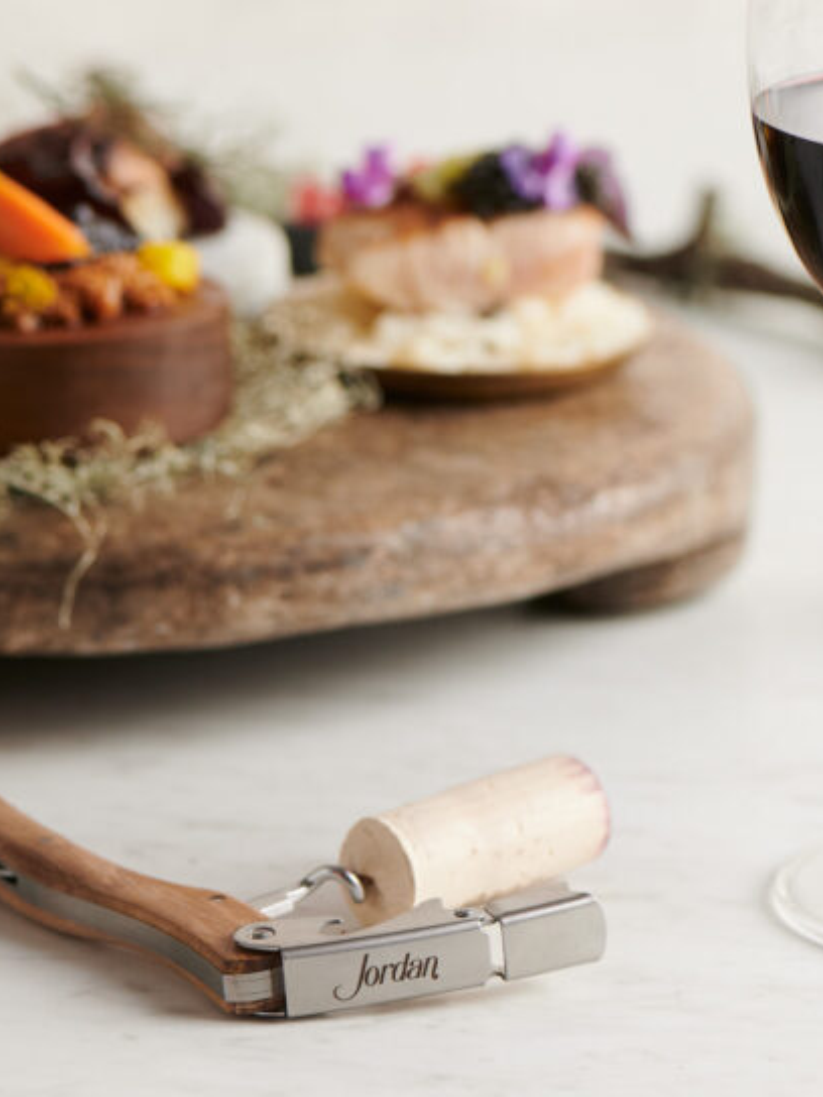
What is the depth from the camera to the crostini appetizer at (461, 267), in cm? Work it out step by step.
Edges: (269, 319), (653, 319)
True span parallel to the image plane ≈ 10.1 cm
Apparent span = 653 - 269 = 384 px
Focal length ≈ 4630 px
Depth = focal length × true span / apparent span = 4630 × 10.1 / 384 = 121.8 cm
